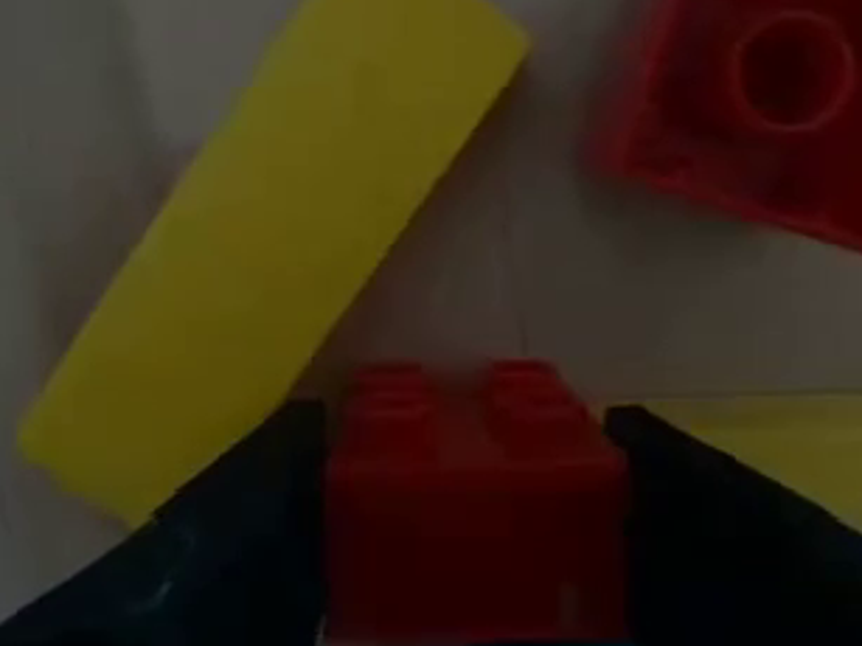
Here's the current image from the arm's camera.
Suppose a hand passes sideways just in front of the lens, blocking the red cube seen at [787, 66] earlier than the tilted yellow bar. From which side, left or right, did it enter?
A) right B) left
A
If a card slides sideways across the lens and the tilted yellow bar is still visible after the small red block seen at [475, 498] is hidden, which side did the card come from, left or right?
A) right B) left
A
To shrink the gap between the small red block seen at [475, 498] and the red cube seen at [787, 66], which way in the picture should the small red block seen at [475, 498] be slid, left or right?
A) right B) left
A
